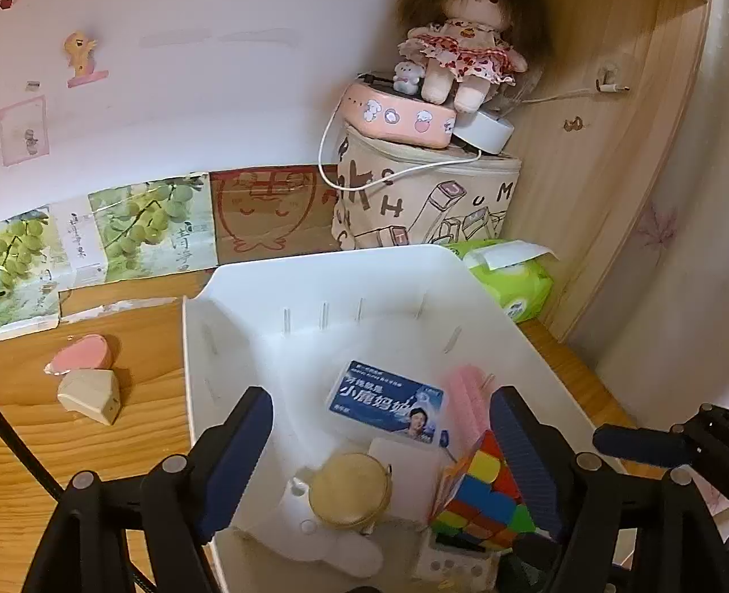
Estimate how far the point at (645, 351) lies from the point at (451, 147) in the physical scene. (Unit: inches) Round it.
around 13 in
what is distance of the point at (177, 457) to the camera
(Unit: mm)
around 74 mm
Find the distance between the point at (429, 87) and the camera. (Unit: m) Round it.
around 0.31 m
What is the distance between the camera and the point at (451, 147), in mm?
around 373 mm
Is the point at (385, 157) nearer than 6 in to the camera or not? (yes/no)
no
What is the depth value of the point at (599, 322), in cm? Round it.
around 35 cm
